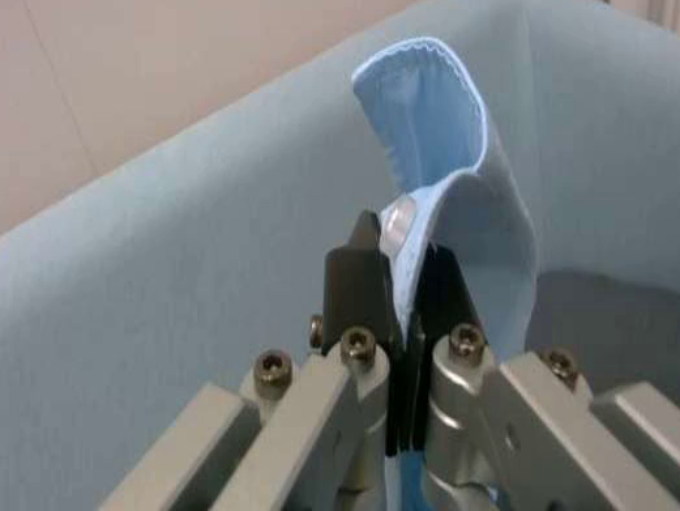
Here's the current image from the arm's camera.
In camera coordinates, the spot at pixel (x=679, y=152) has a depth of 50.7 centimeters.
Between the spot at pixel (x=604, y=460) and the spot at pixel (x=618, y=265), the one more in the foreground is the spot at pixel (x=604, y=460).
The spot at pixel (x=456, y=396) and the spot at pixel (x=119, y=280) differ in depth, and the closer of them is the spot at pixel (x=456, y=396).
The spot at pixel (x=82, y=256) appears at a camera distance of 37.6 centimeters.
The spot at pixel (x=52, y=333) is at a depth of 36.5 centimeters.
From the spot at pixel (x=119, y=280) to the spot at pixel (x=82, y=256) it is 3.4 centimeters.
